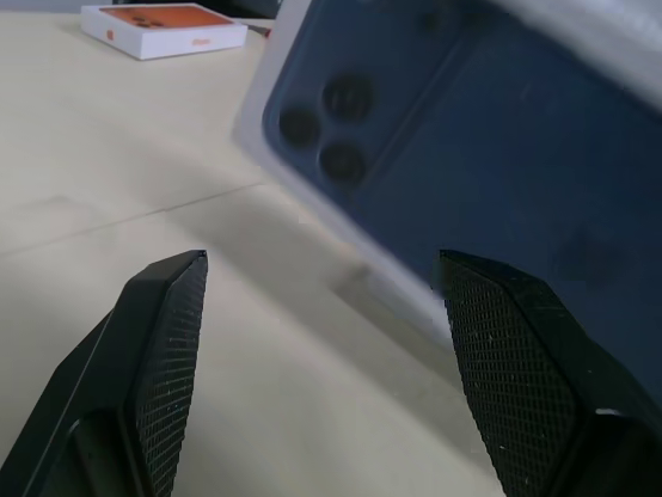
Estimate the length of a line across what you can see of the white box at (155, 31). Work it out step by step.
Actual size ≈ 19.7 cm
Edge pixels: (85, 33), (246, 29)
Size in pixels = √((246 - 85)² + (33 - 29)²) = 161 px
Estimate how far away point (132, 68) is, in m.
0.48
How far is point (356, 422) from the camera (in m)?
0.20
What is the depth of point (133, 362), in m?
0.06
